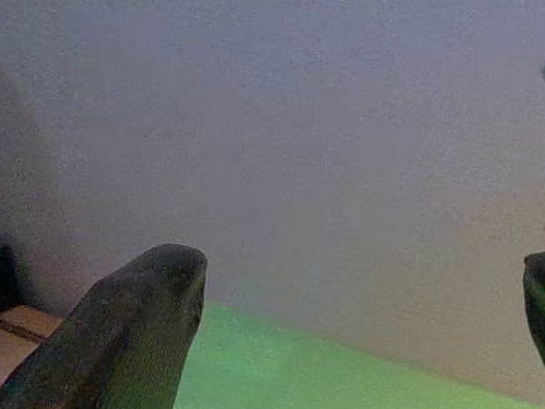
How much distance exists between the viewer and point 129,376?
6.9cm

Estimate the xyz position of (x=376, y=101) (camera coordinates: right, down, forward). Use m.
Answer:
(0.100, -0.098, 0.480)

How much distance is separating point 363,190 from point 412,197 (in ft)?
0.168

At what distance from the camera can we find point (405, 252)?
508 millimetres

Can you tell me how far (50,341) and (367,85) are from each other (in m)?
0.449

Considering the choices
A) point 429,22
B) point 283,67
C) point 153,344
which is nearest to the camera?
point 153,344

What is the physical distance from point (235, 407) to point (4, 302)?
1.974 ft

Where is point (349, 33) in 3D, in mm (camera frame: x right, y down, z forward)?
(73, -160, 477)

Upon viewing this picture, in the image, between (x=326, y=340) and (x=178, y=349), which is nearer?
(x=178, y=349)

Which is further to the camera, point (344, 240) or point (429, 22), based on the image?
point (344, 240)

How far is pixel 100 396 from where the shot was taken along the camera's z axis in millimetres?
63

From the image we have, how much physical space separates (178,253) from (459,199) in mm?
419

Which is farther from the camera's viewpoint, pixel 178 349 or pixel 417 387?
pixel 417 387

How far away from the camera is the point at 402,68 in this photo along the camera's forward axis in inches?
18.03

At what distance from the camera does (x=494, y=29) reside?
405mm

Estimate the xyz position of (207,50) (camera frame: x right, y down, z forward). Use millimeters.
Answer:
(-70, -168, 569)

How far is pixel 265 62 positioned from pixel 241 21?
4.8 cm

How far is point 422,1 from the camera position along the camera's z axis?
0.432 metres

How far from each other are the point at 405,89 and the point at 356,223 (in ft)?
0.484

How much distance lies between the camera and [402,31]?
44.9 centimetres

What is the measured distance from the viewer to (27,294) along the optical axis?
919 mm

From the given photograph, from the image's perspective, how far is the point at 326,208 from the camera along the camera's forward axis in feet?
1.784

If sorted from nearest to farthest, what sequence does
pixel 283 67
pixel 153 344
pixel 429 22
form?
pixel 153 344 → pixel 429 22 → pixel 283 67
